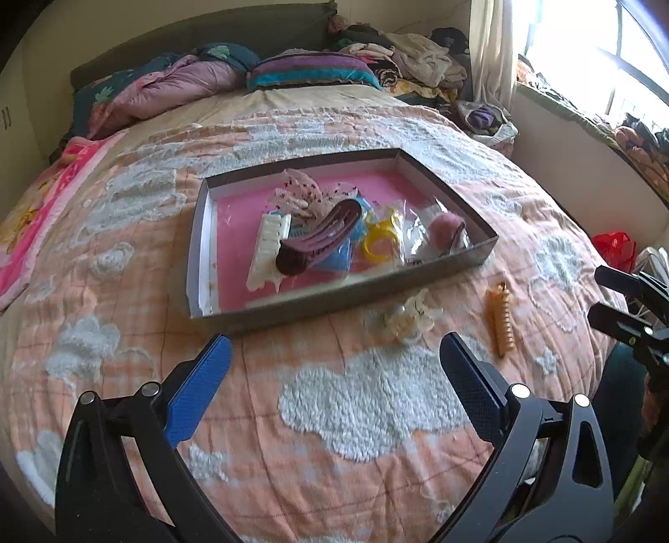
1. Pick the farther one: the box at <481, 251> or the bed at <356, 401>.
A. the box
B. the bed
A
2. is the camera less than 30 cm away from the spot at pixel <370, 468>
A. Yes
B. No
A
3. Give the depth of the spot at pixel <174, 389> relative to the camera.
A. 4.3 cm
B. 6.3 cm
B
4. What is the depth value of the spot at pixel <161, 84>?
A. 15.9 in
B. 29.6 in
B
